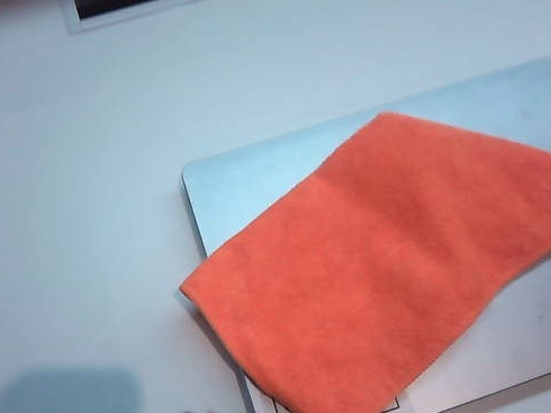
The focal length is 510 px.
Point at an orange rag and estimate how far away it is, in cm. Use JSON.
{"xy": [346, 287], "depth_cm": 35.0}
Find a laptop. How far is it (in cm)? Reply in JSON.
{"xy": [536, 329], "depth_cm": 34.3}
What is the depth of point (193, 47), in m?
0.473
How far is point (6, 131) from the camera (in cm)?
44.6
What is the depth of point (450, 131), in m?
0.375
